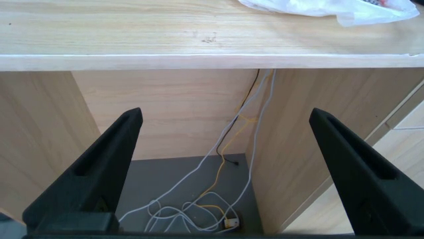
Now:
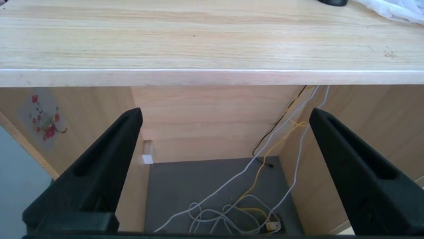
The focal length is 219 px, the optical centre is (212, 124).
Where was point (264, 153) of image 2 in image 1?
[229, 151]
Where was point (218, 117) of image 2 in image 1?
[173, 114]
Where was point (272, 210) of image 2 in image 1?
[231, 206]
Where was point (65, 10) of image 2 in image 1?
out of view
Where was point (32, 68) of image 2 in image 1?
out of view
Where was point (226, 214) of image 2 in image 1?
[185, 211]
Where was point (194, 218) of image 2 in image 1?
[152, 215]
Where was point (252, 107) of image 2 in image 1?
[205, 104]
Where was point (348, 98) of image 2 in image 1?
[288, 93]
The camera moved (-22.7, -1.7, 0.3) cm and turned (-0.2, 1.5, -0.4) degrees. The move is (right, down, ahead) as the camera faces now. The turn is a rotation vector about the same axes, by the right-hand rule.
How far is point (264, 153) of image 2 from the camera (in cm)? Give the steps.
In image 1: (229, 151)
Lens distortion: small
Without the rotation = (229, 151) rotated by (0.2, -1.5, 0.4) degrees = (223, 150)
Parallax in x = 223 - 264 = -41 px
Pixels from centre = 223 - 212 = 11 px
Depth = (focal length * move right - pixels from centre * move ahead) / parallax = (219 * (-22.7) - 11 * 0.3) / (-41) = (-4971.3 - 3.3) / (-41) = -4974.6 / (-41) = 121.3 cm
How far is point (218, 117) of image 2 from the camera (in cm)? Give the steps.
In image 1: (173, 114)
Lens distortion: small
Without the rotation = (173, 114) rotated by (0.2, -1.5, 0.4) degrees = (167, 113)
Parallax in x = 167 - 218 = -51 px
Pixels from centre = 167 - 212 = -45 px
Depth = (focal length * move right - pixels from centre * move ahead) / parallax = (219 * (-22.7) - (-45) * 0.3) / (-51) = (-4971.3 - (-13.5)) / (-51) = -4957.8 / (-51) = 97.2 cm
